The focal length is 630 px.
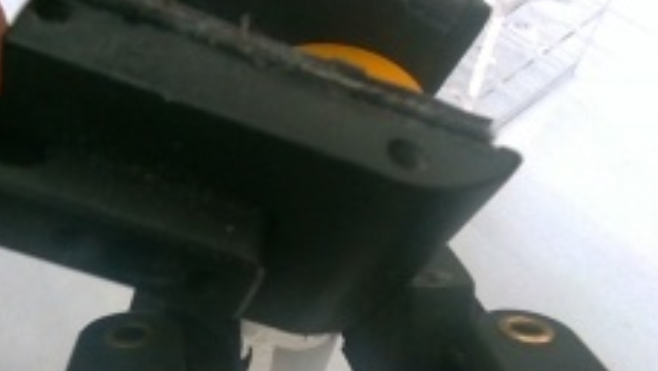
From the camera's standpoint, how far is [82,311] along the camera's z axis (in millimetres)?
203

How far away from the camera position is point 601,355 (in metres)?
0.210

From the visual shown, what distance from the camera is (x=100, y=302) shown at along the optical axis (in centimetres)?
20.6

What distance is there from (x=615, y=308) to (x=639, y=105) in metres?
0.100

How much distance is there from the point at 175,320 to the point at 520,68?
0.791 ft

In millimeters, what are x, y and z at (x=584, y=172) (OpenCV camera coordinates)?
(97, -4, 258)

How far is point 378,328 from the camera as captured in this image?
84 millimetres

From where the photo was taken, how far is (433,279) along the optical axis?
0.264 ft

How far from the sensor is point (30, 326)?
0.197 meters

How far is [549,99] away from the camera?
281 millimetres

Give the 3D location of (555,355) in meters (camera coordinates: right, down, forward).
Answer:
(0.025, 0.019, 0.072)

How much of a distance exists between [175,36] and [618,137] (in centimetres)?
24.4

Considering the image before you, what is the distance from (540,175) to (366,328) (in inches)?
7.27

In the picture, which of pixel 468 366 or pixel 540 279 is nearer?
pixel 468 366

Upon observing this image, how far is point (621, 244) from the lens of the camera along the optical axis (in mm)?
238

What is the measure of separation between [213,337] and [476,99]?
0.200m

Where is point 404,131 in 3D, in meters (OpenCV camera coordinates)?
(0.007, -0.005, 0.066)

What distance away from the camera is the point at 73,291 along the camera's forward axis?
208mm

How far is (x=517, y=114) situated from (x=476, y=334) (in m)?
0.212
